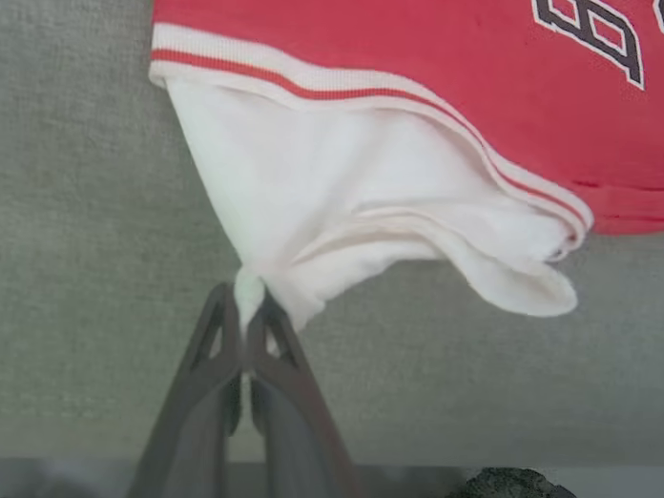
Which is the closer of the two, point (397, 390) or the white sleeve located at (328, 174)? Answer: white sleeve located at (328, 174)
Say the depth of point (85, 411). Measure in mm. Just the number. Answer: 143
Is it point (189, 280) or point (612, 63) that's farther from the camera? Answer: point (612, 63)
